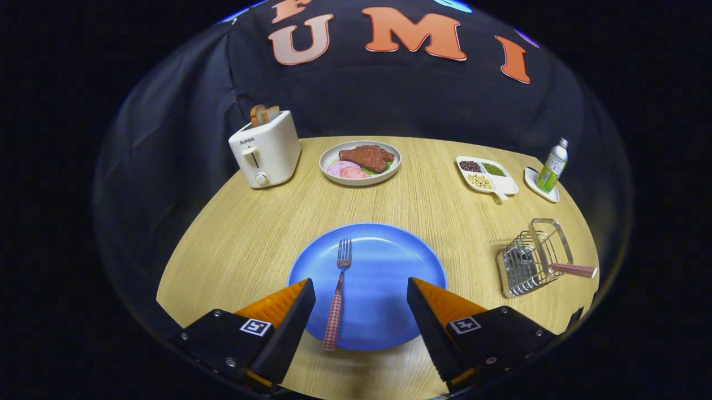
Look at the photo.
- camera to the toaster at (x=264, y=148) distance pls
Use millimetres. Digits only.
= 345
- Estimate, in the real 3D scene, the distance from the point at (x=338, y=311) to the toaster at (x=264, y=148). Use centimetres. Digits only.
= 36.2
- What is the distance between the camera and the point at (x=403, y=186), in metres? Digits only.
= 0.383
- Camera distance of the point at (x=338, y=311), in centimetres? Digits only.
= 17.0
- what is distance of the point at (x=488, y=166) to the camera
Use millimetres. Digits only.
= 399
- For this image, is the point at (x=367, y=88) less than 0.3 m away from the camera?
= no
